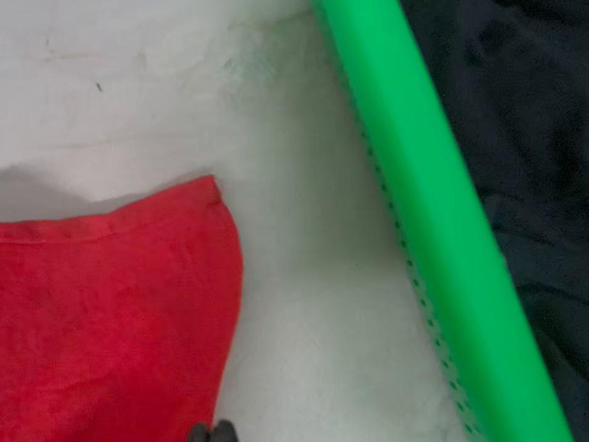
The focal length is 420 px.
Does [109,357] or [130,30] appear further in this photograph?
[130,30]

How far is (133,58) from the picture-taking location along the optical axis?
0.639 feet

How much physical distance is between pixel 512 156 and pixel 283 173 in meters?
0.086

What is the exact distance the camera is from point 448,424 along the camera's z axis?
18.6 centimetres

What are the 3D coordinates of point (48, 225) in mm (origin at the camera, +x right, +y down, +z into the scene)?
(-109, 2, 169)

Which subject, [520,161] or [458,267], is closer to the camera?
[458,267]

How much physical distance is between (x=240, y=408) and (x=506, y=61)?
0.507ft

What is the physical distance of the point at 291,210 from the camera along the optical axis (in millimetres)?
193

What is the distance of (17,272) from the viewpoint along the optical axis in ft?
0.512

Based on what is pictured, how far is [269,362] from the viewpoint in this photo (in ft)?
0.586

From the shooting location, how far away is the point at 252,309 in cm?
18.2

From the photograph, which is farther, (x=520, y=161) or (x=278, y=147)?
(x=278, y=147)

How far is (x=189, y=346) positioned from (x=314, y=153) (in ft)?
0.323

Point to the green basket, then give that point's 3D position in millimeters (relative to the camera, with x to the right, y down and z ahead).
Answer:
(396, 110), at (21, -23, 98)

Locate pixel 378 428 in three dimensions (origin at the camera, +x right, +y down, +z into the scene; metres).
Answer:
(0.032, 0.079, 0.181)

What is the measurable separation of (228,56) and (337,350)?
0.137 m

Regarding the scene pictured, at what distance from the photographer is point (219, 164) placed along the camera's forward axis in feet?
0.628

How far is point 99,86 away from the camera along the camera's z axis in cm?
18.9
